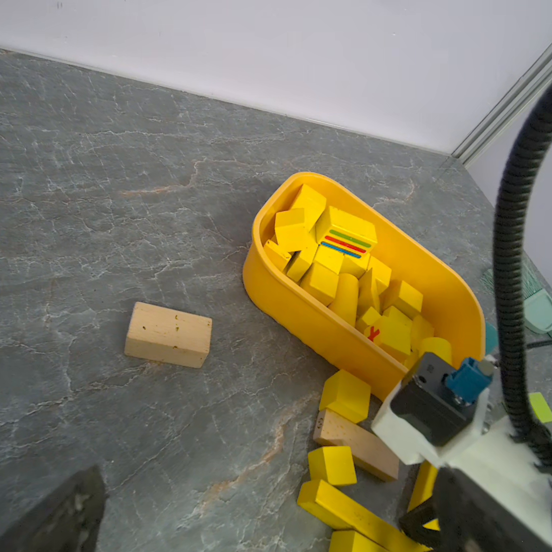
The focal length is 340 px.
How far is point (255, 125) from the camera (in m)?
0.496
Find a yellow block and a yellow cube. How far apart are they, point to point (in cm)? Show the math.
Yellow block: pixel (330, 461), depth ~ 25.3 cm
Yellow cube: pixel (347, 391), depth ~ 28.7 cm
Offset across the image ~ 4.5 cm
Depth offset = 28.7 - 25.3 = 3.4 cm
Distance = sqrt(offset across the image**2 + depth offset**2) = sqrt(4.5**2 + 3.4**2) = 5.6 cm
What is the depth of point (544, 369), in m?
0.464
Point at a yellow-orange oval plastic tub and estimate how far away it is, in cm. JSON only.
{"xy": [451, 307], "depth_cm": 37.8}
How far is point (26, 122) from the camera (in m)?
0.337
